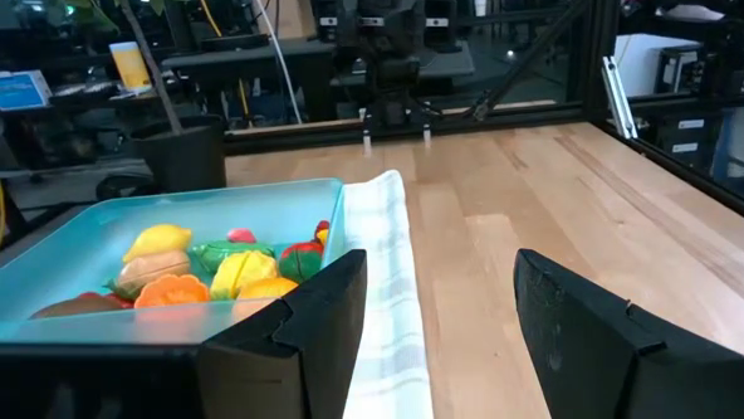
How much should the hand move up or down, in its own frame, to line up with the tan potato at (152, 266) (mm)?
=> The gripper should go 126mm down.
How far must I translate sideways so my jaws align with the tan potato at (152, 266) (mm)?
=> That's 238mm left.
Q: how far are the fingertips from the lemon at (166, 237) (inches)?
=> Something like 14.2in.
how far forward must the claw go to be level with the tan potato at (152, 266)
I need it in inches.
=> Roughly 8.7in ahead of the tips.
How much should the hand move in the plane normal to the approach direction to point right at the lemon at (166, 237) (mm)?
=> You'd move 237mm left and 110mm down.
